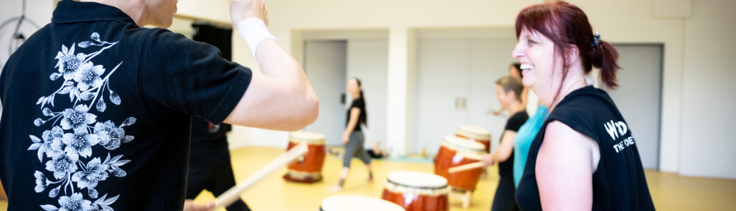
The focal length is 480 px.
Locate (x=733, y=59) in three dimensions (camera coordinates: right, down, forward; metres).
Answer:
(5.03, -0.64, 6.60)

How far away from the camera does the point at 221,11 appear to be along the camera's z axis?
7.62m

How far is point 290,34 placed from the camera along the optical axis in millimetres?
8492

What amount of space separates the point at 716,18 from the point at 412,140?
15.8 ft

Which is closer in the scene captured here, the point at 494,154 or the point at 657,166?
the point at 494,154

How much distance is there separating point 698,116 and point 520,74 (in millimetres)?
3513

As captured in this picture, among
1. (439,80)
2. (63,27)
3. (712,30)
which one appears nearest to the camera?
(63,27)

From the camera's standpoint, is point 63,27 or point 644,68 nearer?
point 63,27

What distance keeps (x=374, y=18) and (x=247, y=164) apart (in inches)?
123

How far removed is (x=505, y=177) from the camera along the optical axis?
9.93 ft

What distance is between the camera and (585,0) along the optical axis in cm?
706

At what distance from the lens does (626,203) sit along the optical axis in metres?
1.18

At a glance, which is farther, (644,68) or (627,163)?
(644,68)

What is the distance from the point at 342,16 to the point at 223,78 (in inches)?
293

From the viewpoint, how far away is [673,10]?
21.9 feet

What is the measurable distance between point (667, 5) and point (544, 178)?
6.85m

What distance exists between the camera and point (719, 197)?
5.49m

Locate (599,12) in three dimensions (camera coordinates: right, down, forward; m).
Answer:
(3.41, -1.38, 7.05)

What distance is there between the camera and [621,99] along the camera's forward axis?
743 cm

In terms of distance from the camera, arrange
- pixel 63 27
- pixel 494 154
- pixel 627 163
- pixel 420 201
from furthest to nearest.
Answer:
pixel 494 154, pixel 420 201, pixel 627 163, pixel 63 27

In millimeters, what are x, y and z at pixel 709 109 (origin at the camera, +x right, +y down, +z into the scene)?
(4803, 52, 6742)

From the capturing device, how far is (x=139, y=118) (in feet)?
2.78

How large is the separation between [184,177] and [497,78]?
24.4 feet
